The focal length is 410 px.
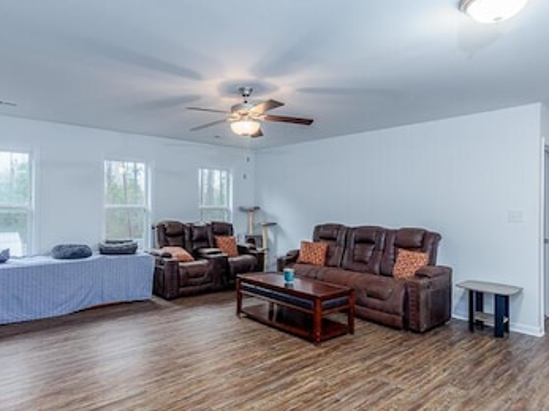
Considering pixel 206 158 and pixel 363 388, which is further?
pixel 206 158

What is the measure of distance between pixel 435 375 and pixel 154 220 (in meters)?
4.68

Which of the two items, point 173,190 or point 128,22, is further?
point 173,190

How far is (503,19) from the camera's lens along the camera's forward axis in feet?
8.33

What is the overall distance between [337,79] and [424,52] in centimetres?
80

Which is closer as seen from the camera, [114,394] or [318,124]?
[114,394]

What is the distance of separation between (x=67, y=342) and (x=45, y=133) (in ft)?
9.81

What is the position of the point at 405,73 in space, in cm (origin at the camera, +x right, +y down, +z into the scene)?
(107, -112, 362)

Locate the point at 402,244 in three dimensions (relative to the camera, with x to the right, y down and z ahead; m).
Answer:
(1.59, 0.49, 5.47)

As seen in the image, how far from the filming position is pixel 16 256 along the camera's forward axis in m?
4.99

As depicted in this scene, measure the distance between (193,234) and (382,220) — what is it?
2.96 meters

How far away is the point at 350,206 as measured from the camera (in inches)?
262

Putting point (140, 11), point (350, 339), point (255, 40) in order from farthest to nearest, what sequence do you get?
point (350, 339), point (255, 40), point (140, 11)

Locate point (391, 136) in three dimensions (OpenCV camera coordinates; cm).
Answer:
(162, -99, 611)

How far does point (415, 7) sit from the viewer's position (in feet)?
7.92

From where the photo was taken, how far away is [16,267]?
4.28m

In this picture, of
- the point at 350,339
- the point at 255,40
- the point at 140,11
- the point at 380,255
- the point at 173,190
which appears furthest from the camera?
the point at 173,190

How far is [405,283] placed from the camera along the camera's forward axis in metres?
4.73

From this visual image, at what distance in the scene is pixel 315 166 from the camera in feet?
23.4

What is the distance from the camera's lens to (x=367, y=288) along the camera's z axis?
16.3ft

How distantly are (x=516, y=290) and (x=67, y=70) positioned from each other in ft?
16.5

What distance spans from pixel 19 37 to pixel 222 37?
4.51 ft

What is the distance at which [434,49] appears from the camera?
3099mm
